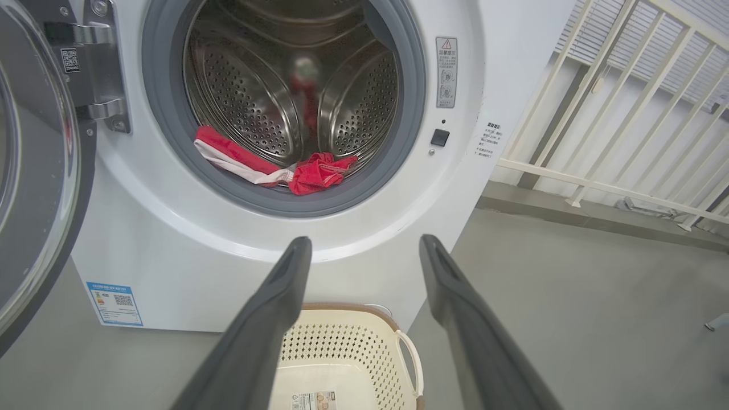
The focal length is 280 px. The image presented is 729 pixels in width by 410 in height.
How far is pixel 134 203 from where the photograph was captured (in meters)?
0.35

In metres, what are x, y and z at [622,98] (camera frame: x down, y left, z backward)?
(-0.448, -1.150, -1.180)

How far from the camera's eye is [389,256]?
1.501ft

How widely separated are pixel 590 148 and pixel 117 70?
1.73 metres

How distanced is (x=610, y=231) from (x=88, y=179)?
1.88 m

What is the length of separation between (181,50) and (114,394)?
1.670ft

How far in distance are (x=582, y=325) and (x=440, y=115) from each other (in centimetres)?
82.6

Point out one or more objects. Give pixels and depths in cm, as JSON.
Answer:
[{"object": "cream basket", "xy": [347, 347], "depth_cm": 52.2}, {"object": "white railing", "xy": [626, 114], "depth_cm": 121.8}, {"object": "white washing machine", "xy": [171, 250], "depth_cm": 39.5}]

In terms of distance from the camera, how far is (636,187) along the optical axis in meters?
1.39

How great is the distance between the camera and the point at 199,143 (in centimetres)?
35.1

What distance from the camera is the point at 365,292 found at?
1.633 feet

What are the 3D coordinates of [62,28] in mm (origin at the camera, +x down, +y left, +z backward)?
(-147, 259, -217)

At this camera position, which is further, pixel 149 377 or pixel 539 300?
pixel 539 300

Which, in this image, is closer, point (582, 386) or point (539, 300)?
point (582, 386)

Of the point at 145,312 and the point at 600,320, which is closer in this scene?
the point at 145,312

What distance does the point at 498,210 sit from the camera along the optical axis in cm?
132.4

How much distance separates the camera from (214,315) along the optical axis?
481 millimetres

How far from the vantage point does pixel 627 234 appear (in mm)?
1365
